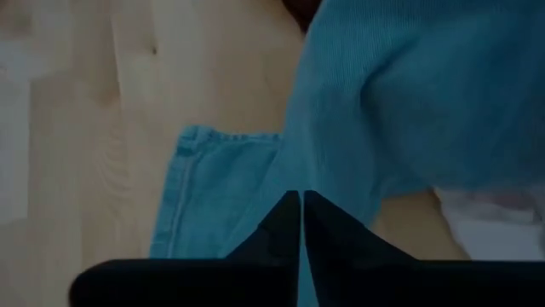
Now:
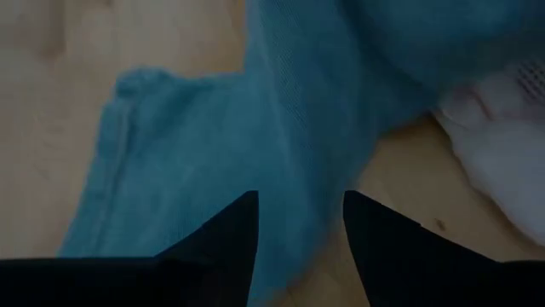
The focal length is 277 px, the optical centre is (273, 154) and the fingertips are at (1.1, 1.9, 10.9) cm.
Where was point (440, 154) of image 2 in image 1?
[432, 216]
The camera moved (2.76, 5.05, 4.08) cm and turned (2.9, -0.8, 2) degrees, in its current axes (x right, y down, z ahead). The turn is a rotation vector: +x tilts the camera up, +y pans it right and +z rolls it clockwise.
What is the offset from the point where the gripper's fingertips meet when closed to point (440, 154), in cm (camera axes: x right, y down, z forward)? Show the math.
In image 1: (432, 216)
Lens distortion: small
Corrected for the turn = (432, 216) rotated by (-2.9, 0.8, -2) degrees = (442, 226)
Shift in y = 226 - 154 = 72 px
Pixels from centre = 226 - 154 = 72 px
Depth = (focal length × move down - pixels from centre × move ahead) / shift = (277 × 5.05 - 72 × 4.08) / 72 = (1398.85 - 293.76) / 72 = 1105.09 / 72 = 15.3 cm
Right of the camera = (x - centre x) × depth / focal length = (440 - 273) × 15.3 / 277 = 9.2 cm
Down from the camera = (y - centre y) × depth / focal length = (154 - 154) × 15.3 / 277 = 0.0 cm
From the fingertips = (right, down, depth) - fingertips = (9.2, 0.0, 15.3) - (1.1, 1.9, 10.9) = (8.1, -1.9, 4.4) cm
Between the fingers? no
